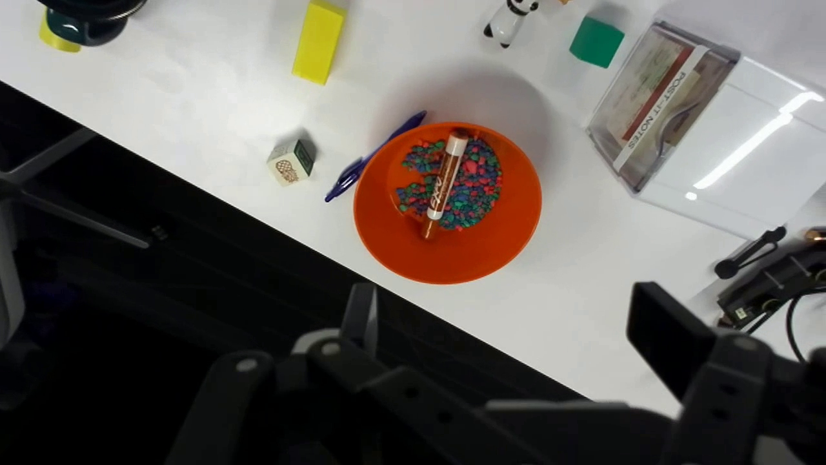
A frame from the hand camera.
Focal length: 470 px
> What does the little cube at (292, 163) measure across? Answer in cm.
about 4.6 cm
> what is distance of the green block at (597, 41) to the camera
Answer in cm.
about 39.2 cm
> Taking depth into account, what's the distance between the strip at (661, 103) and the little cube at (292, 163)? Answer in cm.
about 31.7 cm
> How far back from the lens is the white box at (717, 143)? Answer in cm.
about 32.8 cm
